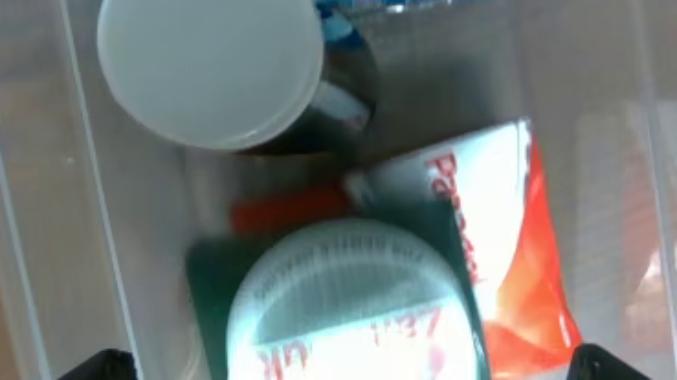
am i right that the surface at (272, 373) is further from camera than the surface at (178, 309)
(Y/N)
N
